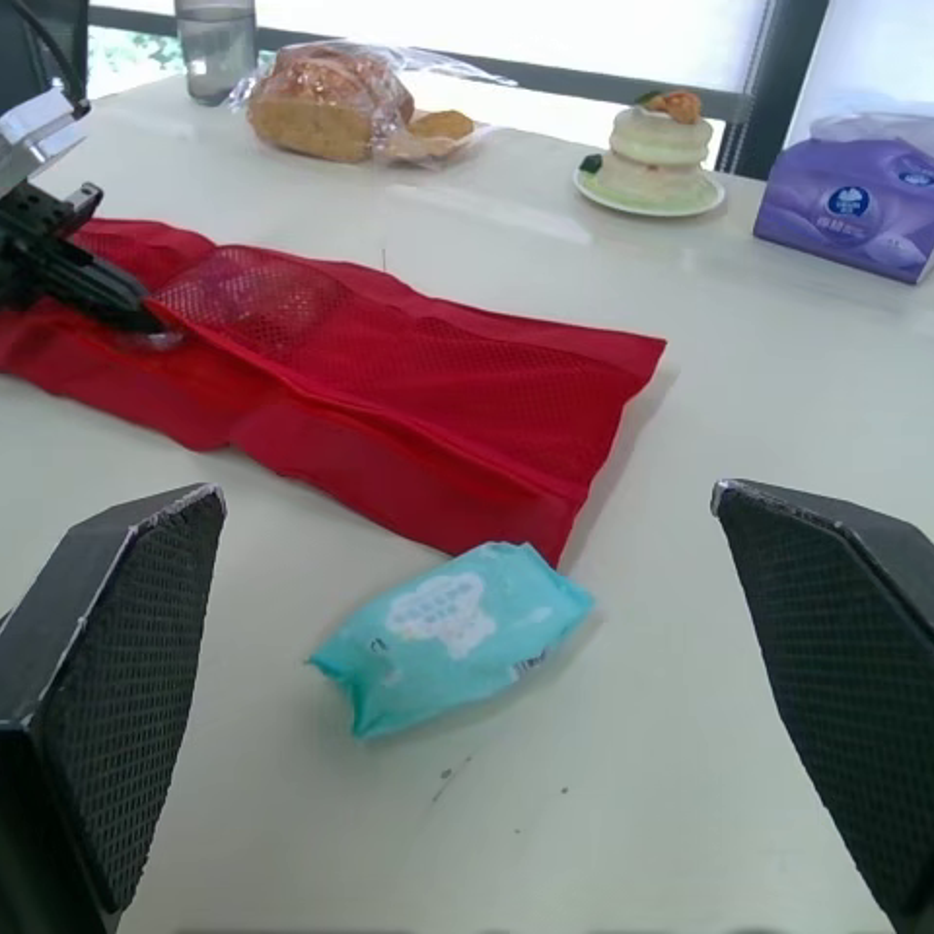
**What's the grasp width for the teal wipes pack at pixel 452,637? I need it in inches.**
1.9

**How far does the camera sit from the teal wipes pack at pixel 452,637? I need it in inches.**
10.6

